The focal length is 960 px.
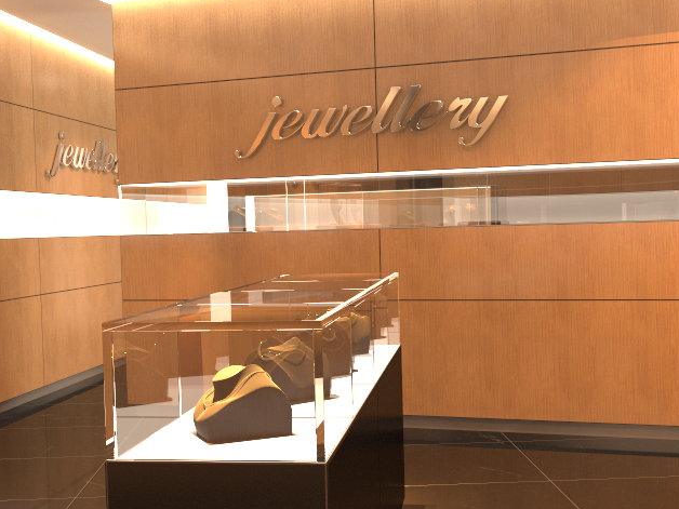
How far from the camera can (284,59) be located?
23.3 feet

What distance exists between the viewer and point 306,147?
7061 millimetres

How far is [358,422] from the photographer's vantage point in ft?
10.3

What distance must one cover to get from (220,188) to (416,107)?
1.64 m

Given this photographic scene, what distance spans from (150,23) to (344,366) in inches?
206

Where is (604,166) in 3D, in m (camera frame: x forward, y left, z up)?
(6.40, -1.76, 0.58)

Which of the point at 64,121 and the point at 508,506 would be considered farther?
the point at 64,121

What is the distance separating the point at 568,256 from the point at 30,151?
4818mm

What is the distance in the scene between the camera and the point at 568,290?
649 centimetres

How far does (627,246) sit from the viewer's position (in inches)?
250

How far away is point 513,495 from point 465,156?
251cm

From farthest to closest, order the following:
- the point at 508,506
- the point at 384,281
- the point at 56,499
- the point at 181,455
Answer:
the point at 56,499, the point at 508,506, the point at 384,281, the point at 181,455

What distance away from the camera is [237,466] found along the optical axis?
2.52 meters

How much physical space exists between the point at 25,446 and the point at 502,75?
13.7 ft

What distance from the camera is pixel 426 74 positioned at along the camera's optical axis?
6757 millimetres

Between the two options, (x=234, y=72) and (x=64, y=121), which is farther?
(x=64, y=121)

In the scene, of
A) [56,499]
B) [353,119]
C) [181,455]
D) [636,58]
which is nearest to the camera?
[181,455]

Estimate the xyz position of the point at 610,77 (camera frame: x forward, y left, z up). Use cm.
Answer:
(636, -179, 117)

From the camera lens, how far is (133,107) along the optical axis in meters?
7.52

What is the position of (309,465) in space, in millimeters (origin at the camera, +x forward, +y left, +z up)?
(2494, 78, -550)

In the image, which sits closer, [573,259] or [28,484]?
[28,484]

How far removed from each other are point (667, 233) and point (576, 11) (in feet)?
5.22

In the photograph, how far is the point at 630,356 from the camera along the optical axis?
638 centimetres
